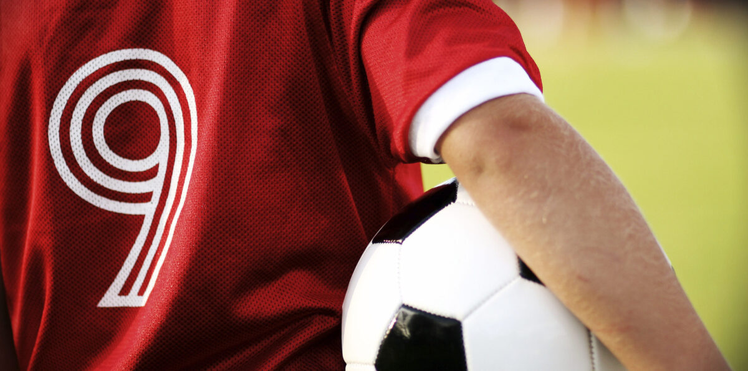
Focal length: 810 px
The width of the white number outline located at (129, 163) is 95 mm.
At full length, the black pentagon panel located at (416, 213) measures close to 73 mm.
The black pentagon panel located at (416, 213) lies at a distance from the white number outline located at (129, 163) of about 202 mm.
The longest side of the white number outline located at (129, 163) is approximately 173 mm.
